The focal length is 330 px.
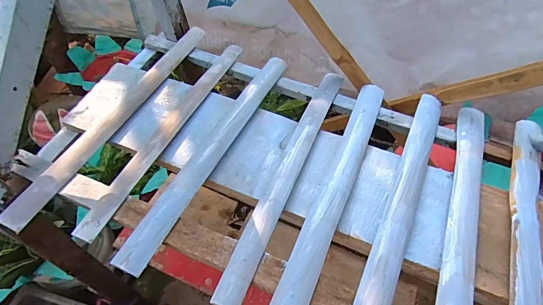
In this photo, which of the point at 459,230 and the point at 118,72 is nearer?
the point at 459,230

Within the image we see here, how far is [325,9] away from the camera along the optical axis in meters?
1.045

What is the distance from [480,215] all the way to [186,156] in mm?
468

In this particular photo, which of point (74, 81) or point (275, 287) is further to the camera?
point (74, 81)

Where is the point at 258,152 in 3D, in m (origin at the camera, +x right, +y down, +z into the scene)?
(-0.022, 0.000, 0.572)

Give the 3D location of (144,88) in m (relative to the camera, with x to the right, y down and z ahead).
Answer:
(-0.242, -0.123, 0.631)

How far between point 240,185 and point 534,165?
46.4 cm

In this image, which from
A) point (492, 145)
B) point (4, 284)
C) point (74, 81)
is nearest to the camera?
point (492, 145)

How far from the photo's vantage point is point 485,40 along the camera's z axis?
92.7 cm

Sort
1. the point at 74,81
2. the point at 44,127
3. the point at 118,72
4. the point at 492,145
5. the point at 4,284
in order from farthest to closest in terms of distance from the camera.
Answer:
the point at 74,81
the point at 44,127
the point at 4,284
the point at 118,72
the point at 492,145

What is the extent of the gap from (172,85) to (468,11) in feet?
2.671

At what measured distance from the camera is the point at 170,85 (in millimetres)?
660

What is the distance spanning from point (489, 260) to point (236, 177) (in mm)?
380

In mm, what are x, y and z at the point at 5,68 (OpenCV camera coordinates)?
(-382, -121, 475)

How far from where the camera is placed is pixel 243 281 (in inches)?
16.62

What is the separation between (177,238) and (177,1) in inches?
19.48

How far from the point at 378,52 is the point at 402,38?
0.279ft

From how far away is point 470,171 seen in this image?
52.3cm

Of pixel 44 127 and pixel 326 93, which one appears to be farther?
pixel 44 127

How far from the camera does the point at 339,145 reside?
568mm

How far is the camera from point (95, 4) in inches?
48.07

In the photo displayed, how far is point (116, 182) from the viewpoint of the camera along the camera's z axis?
519mm

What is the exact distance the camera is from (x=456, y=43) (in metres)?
0.959
